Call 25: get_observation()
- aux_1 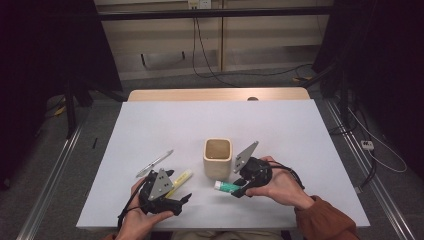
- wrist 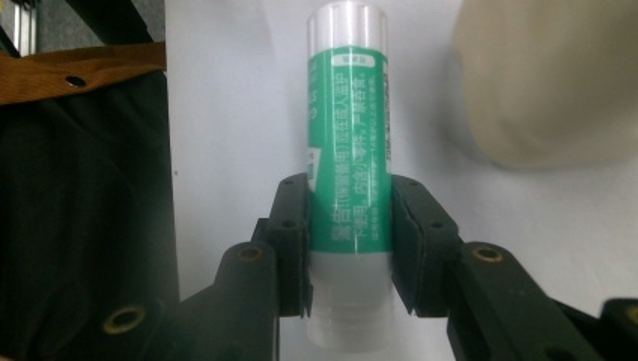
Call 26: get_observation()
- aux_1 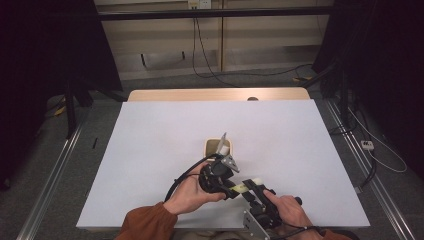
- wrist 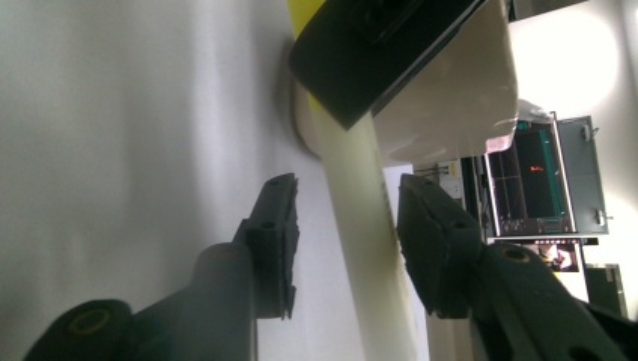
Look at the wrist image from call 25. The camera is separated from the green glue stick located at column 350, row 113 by 8cm.
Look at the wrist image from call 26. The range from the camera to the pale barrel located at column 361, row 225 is 8cm.
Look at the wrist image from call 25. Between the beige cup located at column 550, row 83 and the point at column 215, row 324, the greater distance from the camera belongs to the beige cup located at column 550, row 83.
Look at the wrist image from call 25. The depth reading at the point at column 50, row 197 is 22cm.
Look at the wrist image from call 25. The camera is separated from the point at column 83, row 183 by 23cm.
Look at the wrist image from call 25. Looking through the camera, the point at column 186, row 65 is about 18cm away.
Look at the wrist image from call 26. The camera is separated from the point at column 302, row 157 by 19cm.
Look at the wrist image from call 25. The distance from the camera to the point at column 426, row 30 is 17cm.
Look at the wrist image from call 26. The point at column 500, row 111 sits 14cm from the camera.
